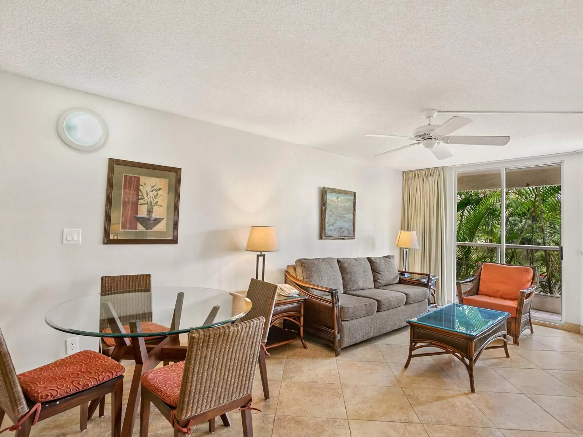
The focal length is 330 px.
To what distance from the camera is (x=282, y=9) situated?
169cm

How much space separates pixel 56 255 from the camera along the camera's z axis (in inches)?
105

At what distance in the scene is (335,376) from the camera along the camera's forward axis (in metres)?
2.84

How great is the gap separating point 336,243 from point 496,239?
2539mm

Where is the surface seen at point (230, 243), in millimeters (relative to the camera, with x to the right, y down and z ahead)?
(-688, 282, 3707)

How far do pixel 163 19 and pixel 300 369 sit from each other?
9.30 feet

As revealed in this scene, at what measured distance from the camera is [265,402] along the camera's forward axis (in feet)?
7.88

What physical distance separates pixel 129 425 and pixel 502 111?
3645mm

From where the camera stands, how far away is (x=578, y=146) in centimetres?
398

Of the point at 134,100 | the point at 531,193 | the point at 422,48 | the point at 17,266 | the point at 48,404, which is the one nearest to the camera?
the point at 48,404

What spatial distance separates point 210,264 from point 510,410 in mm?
2853

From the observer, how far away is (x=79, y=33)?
1972 mm

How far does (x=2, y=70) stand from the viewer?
2.47 metres

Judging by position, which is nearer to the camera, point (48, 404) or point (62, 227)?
point (48, 404)

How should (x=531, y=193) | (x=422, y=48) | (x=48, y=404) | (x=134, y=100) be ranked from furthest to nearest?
(x=531, y=193) → (x=134, y=100) → (x=422, y=48) → (x=48, y=404)

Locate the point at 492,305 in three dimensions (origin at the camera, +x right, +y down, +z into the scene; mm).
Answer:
(2406, 1045, 3921)

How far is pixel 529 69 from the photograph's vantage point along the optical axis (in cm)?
218

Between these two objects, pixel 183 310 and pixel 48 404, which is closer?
pixel 48 404

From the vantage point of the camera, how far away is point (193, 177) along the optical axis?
3.43 meters

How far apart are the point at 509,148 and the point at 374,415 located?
3676 mm

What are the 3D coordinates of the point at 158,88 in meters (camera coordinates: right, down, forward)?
(-1.09, -1.07, 2.71)

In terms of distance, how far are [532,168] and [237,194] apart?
430 centimetres

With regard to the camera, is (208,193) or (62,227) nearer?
(62,227)
